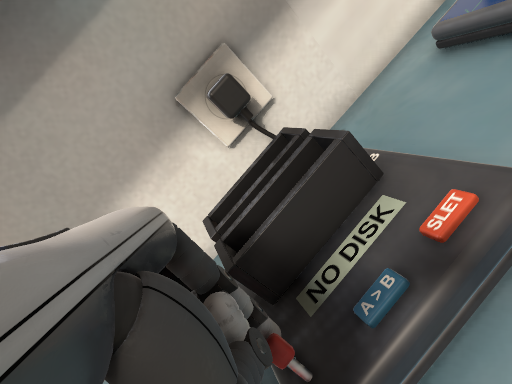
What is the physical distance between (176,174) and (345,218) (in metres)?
0.225

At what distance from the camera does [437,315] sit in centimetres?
13.3

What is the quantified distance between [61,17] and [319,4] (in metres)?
0.281

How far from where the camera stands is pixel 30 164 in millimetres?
312

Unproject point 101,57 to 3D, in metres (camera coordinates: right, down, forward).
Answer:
(-0.161, -0.140, 0.305)

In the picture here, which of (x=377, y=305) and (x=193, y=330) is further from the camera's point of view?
(x=377, y=305)

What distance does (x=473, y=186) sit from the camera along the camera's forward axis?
15.3cm

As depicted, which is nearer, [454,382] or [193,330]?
[193,330]

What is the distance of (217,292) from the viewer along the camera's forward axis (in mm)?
134

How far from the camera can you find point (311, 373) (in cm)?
14.9

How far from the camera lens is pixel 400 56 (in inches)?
15.18

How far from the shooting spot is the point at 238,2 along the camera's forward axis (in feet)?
1.077

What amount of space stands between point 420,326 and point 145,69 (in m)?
0.333

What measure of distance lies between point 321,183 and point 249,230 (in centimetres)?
6.8

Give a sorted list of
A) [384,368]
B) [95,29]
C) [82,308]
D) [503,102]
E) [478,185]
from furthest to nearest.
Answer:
[95,29] > [503,102] > [478,185] > [384,368] > [82,308]

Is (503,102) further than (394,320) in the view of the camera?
Yes

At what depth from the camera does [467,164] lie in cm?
16.5

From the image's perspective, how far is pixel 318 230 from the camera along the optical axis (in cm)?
20.1

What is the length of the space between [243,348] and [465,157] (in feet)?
0.667

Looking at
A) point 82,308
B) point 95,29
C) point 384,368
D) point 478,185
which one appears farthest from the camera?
point 95,29

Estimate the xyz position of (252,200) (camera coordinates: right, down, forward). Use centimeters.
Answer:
(-0.3, 0.7, 24.5)

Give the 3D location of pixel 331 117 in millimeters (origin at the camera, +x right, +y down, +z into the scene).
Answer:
(102, -101, 398)
